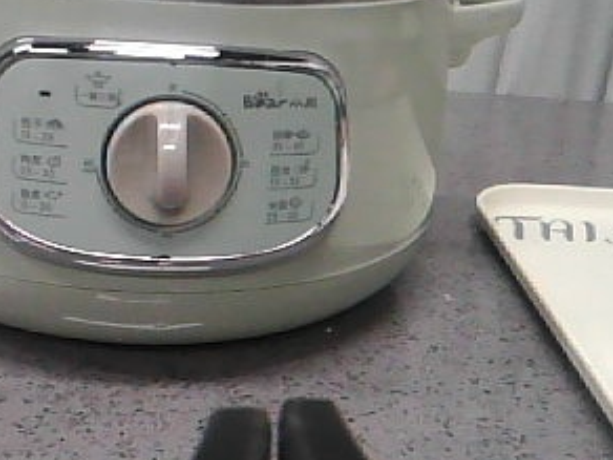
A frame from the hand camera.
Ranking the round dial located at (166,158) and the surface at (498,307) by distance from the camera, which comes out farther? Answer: The surface at (498,307).
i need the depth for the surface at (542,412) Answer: About 14.4 inches.
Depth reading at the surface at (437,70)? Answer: About 15.2 inches.
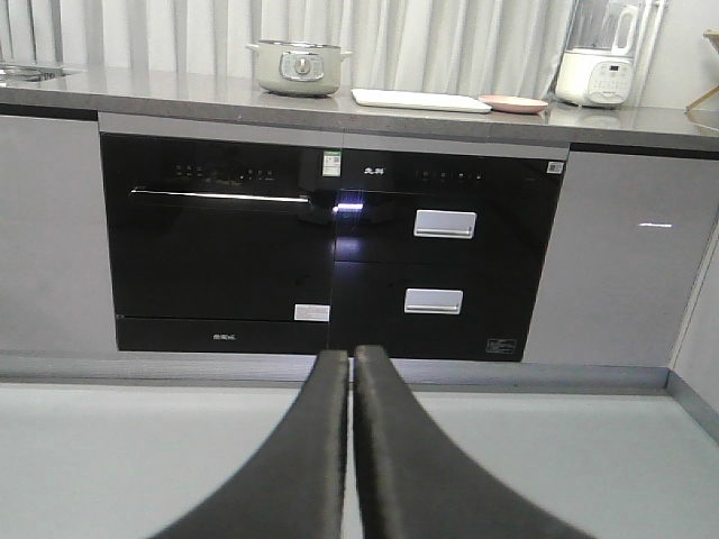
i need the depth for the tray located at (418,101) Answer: About 63.1 inches.
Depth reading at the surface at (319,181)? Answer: About 56.0 inches.
